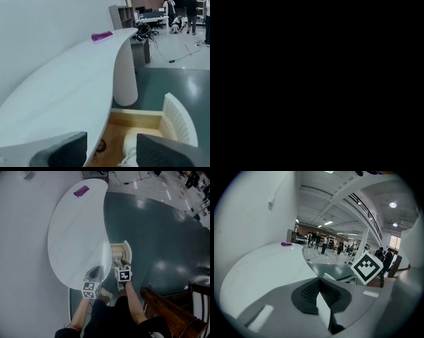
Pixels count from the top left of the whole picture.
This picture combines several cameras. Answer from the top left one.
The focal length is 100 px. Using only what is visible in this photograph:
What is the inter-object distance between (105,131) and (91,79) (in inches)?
9.07

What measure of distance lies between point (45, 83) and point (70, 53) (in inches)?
12.99

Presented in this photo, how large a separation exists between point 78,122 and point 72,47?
809 millimetres

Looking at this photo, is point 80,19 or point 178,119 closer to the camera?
point 178,119

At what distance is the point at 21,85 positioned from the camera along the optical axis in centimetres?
47.1

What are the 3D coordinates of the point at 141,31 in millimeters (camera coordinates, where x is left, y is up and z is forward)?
(-634, 916, 1562)

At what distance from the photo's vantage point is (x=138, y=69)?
164.6 centimetres

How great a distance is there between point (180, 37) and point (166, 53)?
165.9 cm

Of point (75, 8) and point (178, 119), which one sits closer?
point (178, 119)

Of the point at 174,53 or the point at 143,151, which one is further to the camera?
the point at 174,53

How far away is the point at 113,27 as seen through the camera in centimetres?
148.8

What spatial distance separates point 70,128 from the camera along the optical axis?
0.570ft

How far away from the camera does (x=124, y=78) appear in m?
0.864

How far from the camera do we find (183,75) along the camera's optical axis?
1.253 m

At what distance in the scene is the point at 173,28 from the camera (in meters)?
3.521

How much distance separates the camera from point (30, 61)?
22.49 inches

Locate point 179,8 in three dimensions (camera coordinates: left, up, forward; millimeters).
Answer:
(-3478, 3648, 3323)
